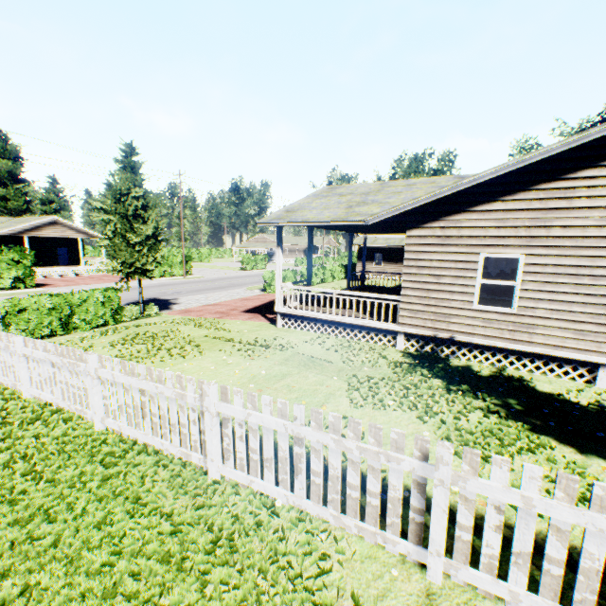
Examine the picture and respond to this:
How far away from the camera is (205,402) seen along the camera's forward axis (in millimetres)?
3477

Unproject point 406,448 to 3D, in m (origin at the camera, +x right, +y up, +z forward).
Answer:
(1.44, -2.01, 4.20)

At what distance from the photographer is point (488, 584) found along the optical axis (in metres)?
2.35

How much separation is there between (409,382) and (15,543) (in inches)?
234

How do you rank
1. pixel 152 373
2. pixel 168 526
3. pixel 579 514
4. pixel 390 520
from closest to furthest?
pixel 579 514 → pixel 390 520 → pixel 168 526 → pixel 152 373

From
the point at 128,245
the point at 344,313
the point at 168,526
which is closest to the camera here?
the point at 168,526

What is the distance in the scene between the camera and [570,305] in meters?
7.74

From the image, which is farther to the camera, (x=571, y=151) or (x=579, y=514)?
(x=571, y=151)

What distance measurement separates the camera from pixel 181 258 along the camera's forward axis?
123ft

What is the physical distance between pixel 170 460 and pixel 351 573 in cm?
259

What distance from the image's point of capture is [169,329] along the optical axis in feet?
37.3

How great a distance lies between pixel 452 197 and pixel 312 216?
457cm

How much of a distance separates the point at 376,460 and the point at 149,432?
3263mm

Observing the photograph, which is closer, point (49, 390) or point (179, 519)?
point (179, 519)

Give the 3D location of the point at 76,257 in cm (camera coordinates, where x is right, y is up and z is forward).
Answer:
(-3005, 609, 4016)

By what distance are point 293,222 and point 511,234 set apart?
6641 millimetres

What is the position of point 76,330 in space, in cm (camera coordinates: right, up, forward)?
(-1034, -127, 1381)

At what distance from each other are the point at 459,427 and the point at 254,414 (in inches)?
129

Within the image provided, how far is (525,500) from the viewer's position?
84.3 inches

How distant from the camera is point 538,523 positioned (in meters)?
3.07

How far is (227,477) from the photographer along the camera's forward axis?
3631 millimetres

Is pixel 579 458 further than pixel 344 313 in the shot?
No

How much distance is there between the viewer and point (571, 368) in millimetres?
8891
